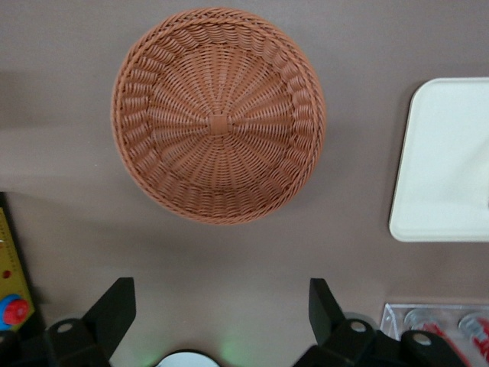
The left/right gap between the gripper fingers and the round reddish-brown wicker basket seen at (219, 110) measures 2.6 centimetres to the left.
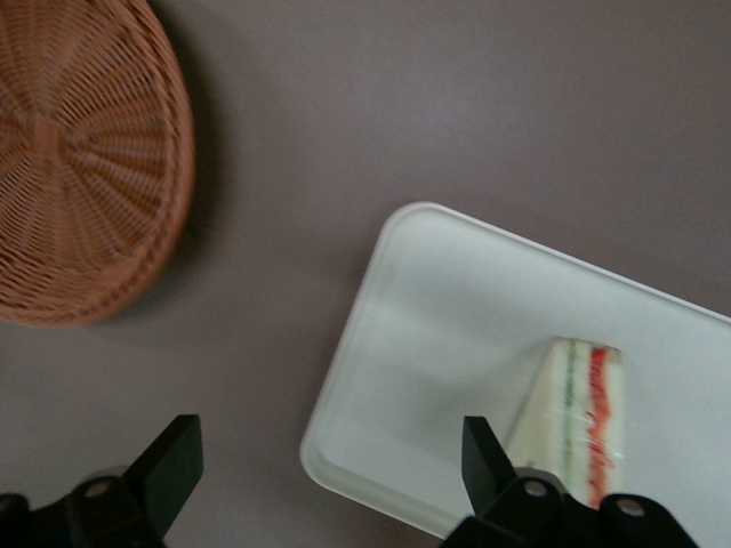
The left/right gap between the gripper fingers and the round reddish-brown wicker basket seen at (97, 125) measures 20.1 centimetres to the left.
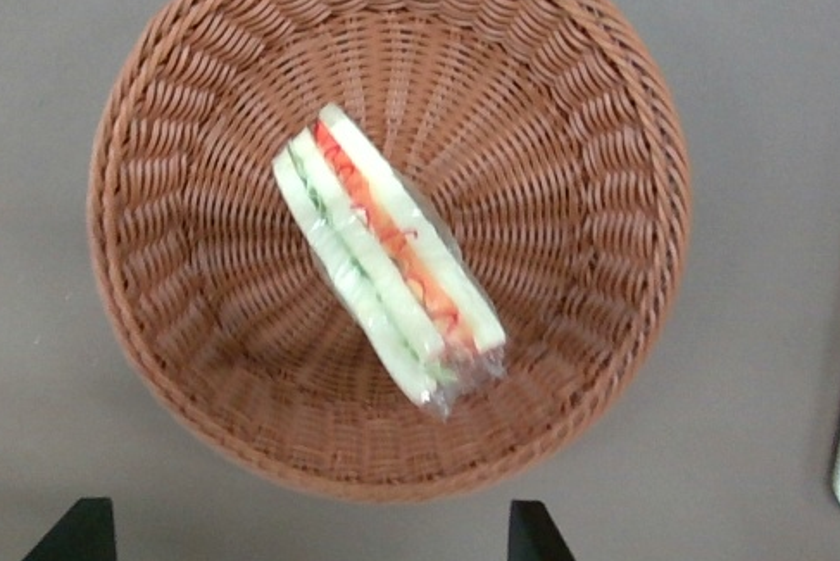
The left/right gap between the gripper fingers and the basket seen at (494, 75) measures 7.8 centimetres to the right.
